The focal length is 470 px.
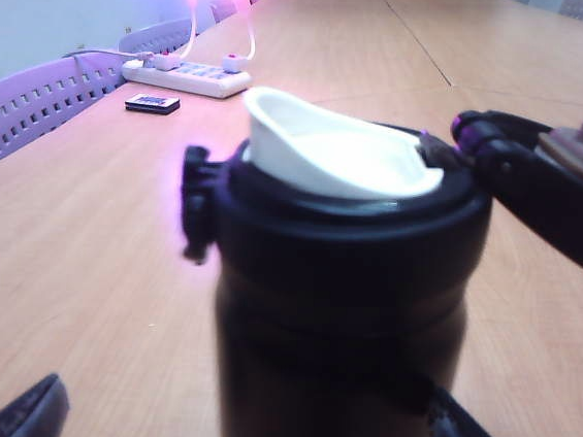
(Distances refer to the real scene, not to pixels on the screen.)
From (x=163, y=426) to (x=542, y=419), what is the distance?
22.1 centimetres

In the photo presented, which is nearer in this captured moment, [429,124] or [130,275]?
[130,275]

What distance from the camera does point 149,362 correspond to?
31.7cm

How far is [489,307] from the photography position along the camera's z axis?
14.52 inches

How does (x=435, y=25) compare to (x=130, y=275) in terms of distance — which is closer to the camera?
(x=130, y=275)

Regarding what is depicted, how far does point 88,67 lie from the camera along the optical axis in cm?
93.3

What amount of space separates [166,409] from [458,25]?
183.9 centimetres

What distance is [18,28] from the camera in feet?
8.93

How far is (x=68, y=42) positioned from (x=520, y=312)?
357.7cm

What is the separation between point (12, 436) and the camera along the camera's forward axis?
3.13 inches

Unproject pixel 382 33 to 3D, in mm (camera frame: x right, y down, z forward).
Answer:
(307, -626, 1579)

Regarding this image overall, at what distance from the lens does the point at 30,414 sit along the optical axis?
3.34 inches

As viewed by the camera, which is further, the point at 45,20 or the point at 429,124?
the point at 45,20

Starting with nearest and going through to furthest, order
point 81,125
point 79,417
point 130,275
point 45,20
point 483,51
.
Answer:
point 79,417, point 130,275, point 81,125, point 483,51, point 45,20

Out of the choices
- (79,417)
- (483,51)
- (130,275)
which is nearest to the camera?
(79,417)

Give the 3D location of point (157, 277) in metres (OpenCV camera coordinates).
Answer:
(-0.114, 0.050, 0.399)

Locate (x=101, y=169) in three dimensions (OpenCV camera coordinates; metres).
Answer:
(-0.244, -0.063, 0.602)

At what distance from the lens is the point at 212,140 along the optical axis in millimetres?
698

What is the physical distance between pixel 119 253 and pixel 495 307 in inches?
12.81

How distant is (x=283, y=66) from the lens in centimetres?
113.7

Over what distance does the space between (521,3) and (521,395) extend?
2720mm

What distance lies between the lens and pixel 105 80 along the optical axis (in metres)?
0.97

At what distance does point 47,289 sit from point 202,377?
168 millimetres
